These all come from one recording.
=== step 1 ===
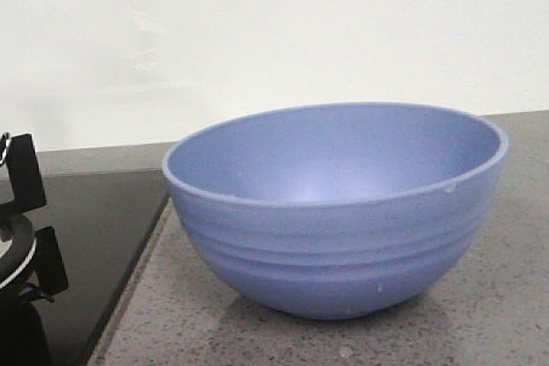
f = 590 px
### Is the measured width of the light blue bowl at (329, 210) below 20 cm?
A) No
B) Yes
B)

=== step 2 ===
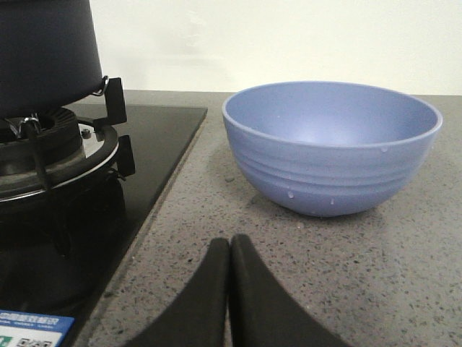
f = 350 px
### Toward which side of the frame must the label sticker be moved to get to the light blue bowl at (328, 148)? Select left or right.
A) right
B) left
A)

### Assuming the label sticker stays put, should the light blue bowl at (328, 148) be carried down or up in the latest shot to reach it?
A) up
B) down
B)

